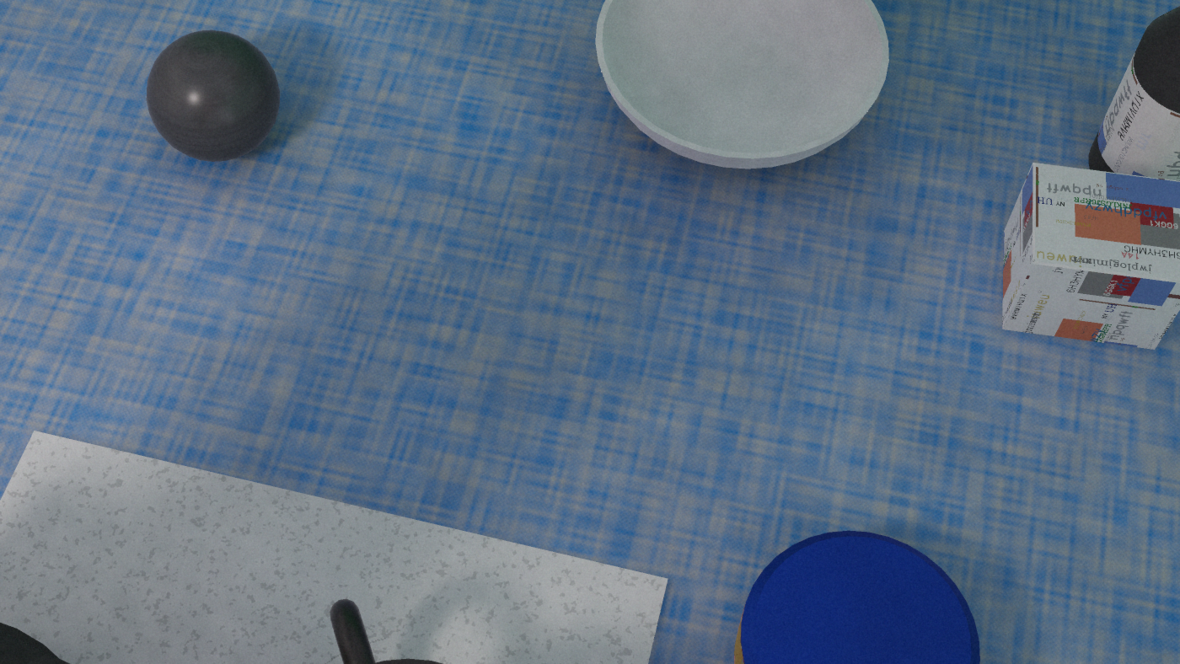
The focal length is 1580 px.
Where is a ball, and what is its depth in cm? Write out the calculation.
Pixel: (212, 95)
Edge pixels: (147, 96), (279, 96)
Apparent size = 279 - 147 = 132 px
True size ~ 5.5 cm
Depth = focal length * true size / apparent size = 1580 * 5.5 / 132 = 65.8 cm
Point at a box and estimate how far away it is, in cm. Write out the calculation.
Pixel: (1092, 256)
Edge pixels: (1083, 339), (1104, 171)
Apparent size = sqrt((1104 - 1083)**2 + (339 - 171)**2) = 169 px
True size ~ 7.0 cm
Depth = focal length * true size / apparent size = 1580 * 7.0 / 169 = 65.4 cm
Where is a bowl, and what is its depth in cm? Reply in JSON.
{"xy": [742, 74], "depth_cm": 73.1}
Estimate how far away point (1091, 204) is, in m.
0.637
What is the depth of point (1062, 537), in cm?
61.7
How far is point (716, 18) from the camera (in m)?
0.746
